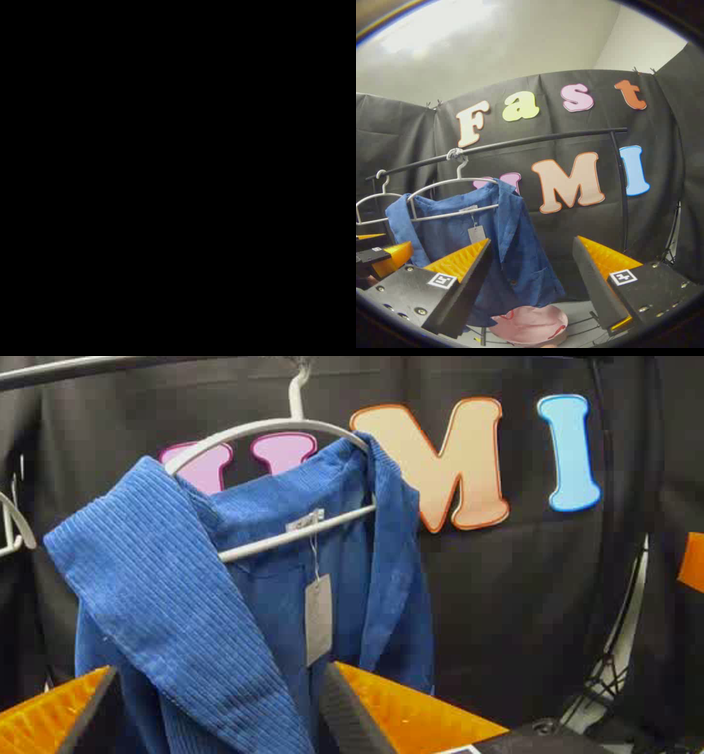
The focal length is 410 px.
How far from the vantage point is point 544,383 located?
79.1 centimetres

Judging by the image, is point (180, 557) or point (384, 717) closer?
point (384, 717)

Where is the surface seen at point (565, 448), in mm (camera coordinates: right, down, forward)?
(510, -235, 821)

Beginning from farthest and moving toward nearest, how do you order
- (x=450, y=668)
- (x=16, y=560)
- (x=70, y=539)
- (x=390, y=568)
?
1. (x=450, y=668)
2. (x=16, y=560)
3. (x=390, y=568)
4. (x=70, y=539)

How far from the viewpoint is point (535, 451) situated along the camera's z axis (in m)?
0.813

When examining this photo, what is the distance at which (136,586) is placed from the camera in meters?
0.164

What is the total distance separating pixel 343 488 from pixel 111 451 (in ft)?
1.999

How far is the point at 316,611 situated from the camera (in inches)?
14.94

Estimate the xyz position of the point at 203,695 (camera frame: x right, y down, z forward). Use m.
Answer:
(-0.063, 0.078, 0.173)

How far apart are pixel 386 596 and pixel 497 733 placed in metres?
0.296

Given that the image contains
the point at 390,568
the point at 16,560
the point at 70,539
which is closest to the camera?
the point at 70,539

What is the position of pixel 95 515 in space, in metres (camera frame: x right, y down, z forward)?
(-0.117, -0.018, 0.160)

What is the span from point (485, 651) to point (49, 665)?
1039 millimetres

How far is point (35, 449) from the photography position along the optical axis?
2.180 ft

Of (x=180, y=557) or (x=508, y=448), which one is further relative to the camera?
(x=508, y=448)

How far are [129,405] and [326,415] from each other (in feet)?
1.381

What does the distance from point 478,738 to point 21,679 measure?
3.241 ft

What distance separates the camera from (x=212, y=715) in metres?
0.176

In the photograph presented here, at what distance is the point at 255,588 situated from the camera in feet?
1.014

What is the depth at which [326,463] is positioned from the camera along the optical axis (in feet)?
1.284

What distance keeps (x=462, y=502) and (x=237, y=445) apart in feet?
1.513

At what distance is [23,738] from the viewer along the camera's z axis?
74 mm

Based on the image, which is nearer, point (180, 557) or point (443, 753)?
point (443, 753)
